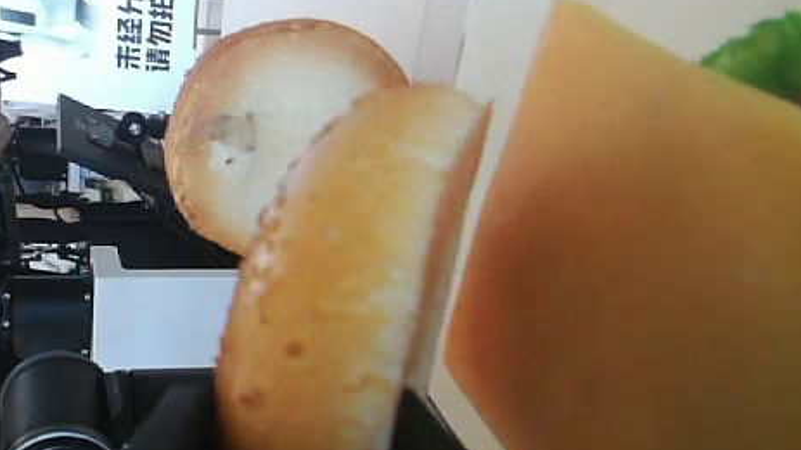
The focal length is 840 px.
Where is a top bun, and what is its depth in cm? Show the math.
Position in the image: (274, 83)
Edge pixels: (178, 202), (345, 28)
Size in the image = √((345 − 178)² + (202 − 28)²) = 241 px
Actual size ≈ 8.7 cm
Distance from the camera = focal length × actual size / size in the image = 840 × 8.7 / 241 = 30.3 cm
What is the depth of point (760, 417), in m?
0.117
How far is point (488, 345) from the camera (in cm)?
17.9
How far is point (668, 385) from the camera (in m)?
0.132
